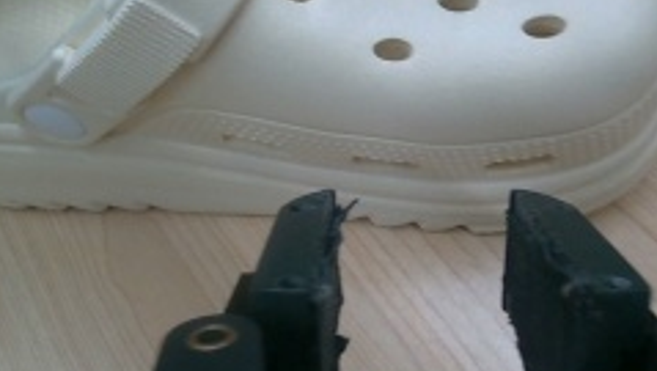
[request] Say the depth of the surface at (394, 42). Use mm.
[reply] Approximately 155 mm.
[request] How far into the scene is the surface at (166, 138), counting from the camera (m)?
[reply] The surface at (166, 138) sits about 0.186 m away.
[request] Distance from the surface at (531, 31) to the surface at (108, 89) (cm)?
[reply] Estimated: 11.6 cm.
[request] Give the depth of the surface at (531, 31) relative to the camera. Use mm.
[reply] I'd estimate 152 mm.
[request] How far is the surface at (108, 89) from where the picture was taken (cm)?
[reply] Its depth is about 17.3 cm.
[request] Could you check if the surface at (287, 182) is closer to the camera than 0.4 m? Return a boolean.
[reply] true
